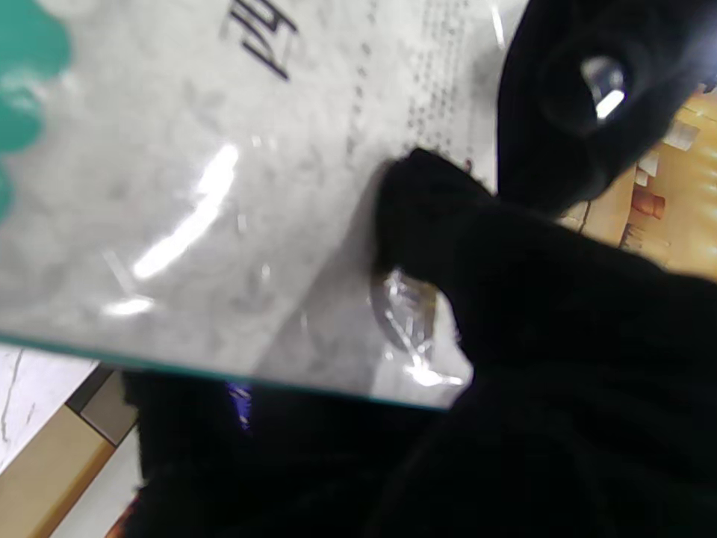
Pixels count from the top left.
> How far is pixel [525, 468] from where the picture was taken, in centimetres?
~5.1 centimetres
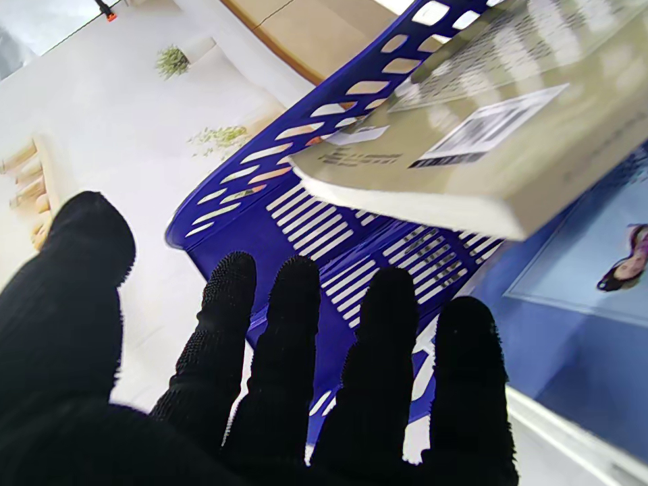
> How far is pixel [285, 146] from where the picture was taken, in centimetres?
~23.1 centimetres
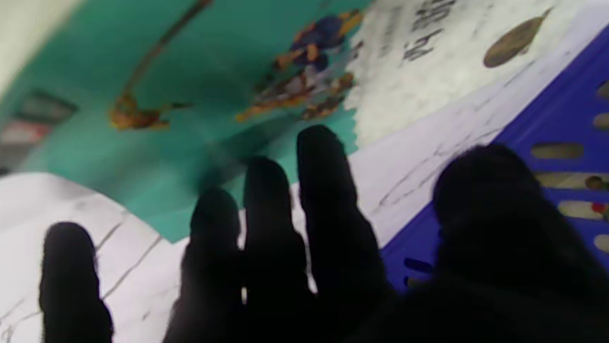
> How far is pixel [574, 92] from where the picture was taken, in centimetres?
~26.9 centimetres
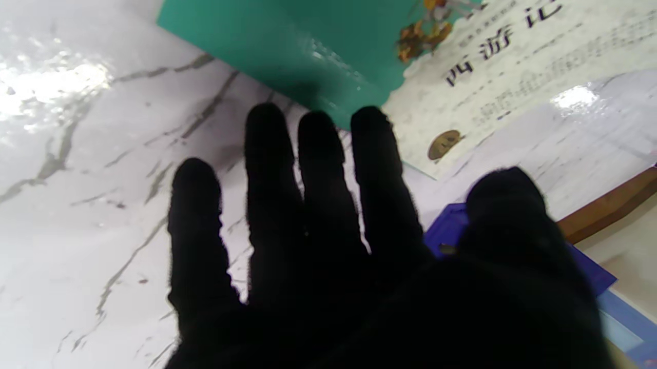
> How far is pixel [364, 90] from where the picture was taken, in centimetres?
~15.1 centimetres
